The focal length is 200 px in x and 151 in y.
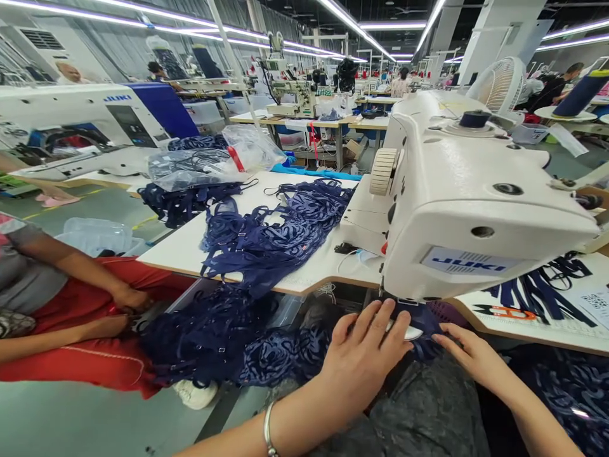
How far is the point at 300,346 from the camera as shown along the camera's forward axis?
0.486 metres

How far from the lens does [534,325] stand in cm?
29.3

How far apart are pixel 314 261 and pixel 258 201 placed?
366 millimetres

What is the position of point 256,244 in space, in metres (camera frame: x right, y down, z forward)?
(-0.099, 0.045, 0.470)

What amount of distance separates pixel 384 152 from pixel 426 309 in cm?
27.7

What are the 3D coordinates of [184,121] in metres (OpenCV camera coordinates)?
(-0.591, -0.727, 1.175)

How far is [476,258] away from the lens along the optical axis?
10.0 centimetres

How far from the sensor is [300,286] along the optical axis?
446 millimetres

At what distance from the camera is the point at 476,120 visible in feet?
0.441

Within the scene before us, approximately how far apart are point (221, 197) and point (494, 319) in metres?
0.834

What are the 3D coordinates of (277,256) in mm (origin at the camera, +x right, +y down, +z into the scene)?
(-53, 81, 454)

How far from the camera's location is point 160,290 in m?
1.079

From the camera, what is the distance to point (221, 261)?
0.505 meters

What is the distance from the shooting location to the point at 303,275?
0.464 m

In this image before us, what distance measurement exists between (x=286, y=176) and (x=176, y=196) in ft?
1.220

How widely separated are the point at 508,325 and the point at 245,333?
0.668 m

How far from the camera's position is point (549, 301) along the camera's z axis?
31.1 cm

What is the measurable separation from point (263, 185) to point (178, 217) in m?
0.318
